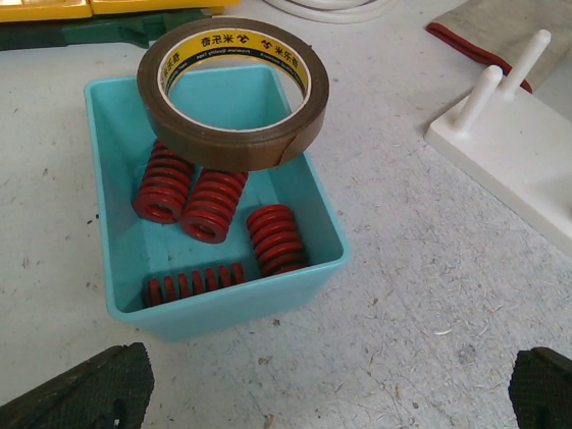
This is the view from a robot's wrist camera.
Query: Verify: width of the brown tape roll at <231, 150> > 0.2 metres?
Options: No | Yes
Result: No
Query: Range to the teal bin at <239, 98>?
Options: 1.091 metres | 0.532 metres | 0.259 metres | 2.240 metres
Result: 0.259 metres
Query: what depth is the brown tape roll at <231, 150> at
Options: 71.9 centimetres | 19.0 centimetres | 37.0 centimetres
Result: 19.0 centimetres
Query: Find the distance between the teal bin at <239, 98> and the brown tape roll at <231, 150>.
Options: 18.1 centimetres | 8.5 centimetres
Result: 8.5 centimetres
